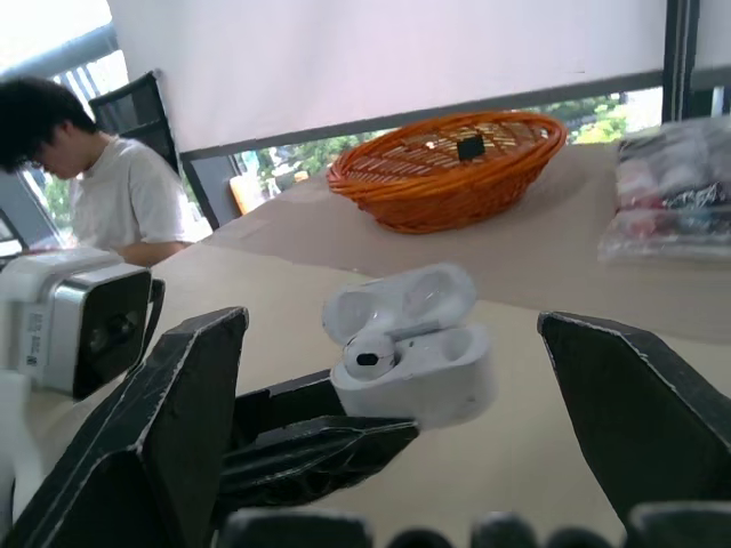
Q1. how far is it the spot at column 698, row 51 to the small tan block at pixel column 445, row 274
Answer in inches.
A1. small tan block not found

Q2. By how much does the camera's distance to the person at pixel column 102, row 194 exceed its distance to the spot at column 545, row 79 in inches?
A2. 18.8

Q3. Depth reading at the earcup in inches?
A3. not visible

